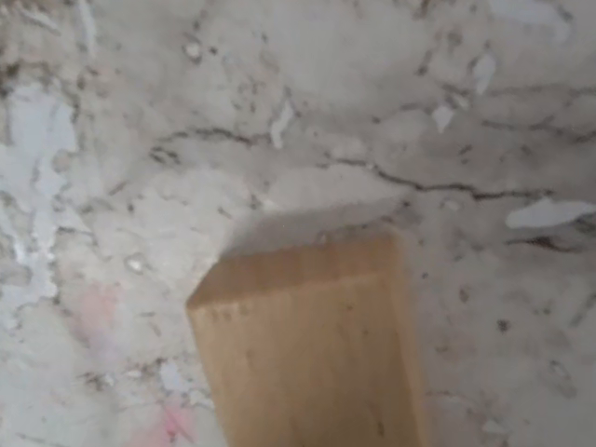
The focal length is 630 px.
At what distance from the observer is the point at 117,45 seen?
91 mm

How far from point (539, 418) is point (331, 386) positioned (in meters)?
0.037

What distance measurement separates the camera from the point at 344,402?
86 millimetres

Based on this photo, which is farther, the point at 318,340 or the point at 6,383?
the point at 6,383

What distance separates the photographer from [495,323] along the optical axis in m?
0.093

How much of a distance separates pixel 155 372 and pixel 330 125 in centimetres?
5.0

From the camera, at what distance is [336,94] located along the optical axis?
0.087m

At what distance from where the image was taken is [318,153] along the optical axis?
90mm

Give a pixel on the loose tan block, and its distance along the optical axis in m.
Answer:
(336,438), 0.088 m

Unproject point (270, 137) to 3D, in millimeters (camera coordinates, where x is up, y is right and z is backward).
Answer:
(11, -3, -91)

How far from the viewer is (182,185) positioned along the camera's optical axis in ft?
0.315

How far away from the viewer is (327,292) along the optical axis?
0.081 metres

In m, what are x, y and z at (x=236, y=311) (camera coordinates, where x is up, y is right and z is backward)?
(-0.011, -0.008, -0.084)

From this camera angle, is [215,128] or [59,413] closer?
[215,128]

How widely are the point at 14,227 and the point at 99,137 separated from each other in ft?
0.071

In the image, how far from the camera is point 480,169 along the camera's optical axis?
8.7 centimetres
